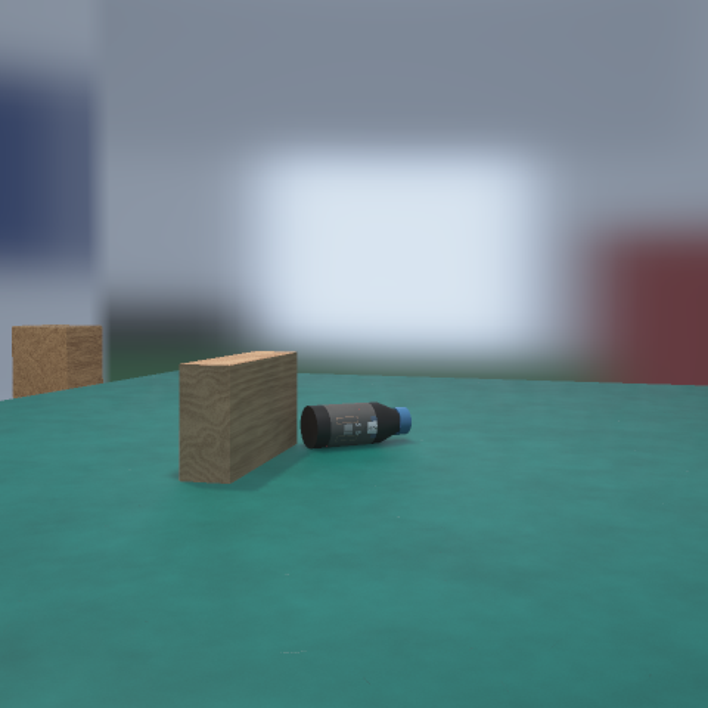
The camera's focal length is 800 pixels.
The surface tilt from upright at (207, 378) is 0 degrees.
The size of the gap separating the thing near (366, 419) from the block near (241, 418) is 0.6 centimeters.
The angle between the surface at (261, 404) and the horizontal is 90 degrees.
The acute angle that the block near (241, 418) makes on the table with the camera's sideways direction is 78 degrees.
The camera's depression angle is 4 degrees.
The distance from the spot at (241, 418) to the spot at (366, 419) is 18.2 centimeters.
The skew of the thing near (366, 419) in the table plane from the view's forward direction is 63 degrees.
